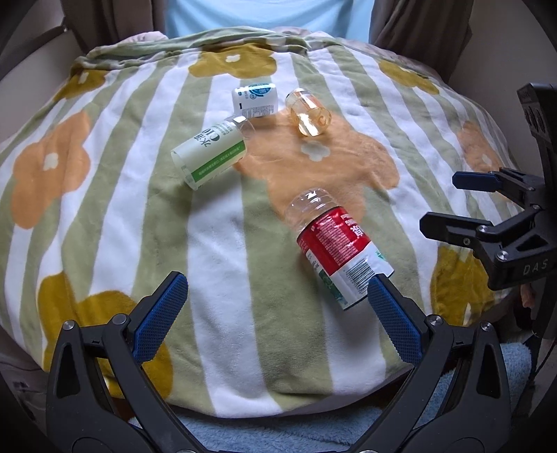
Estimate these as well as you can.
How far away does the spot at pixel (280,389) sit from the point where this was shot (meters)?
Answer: 0.174
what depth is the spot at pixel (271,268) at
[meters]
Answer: 0.231
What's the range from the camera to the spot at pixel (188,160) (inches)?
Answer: 8.9
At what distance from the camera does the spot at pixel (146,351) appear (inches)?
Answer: 2.4
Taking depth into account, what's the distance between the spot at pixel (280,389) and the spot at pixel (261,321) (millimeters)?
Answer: 86
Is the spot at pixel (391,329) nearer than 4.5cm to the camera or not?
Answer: No
